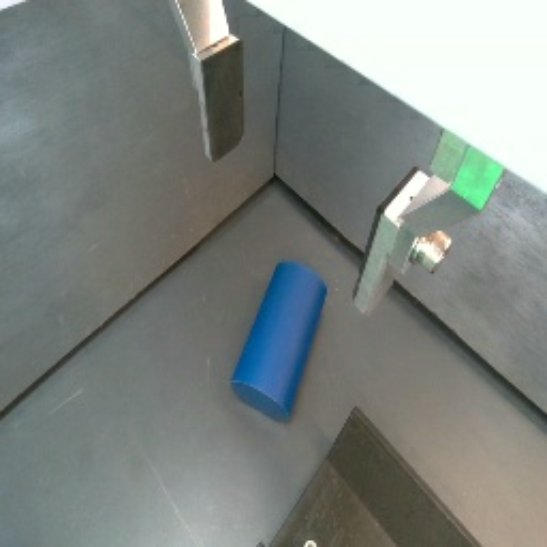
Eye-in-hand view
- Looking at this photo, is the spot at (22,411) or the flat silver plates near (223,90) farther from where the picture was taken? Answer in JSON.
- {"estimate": "spot at (22,411)"}
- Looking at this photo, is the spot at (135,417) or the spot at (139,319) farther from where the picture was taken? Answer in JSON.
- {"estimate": "spot at (139,319)"}
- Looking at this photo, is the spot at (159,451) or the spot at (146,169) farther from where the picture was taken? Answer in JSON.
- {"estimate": "spot at (146,169)"}
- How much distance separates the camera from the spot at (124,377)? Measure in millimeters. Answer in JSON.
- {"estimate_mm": 299}
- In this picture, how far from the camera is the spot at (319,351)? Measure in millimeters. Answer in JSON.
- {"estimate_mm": 310}
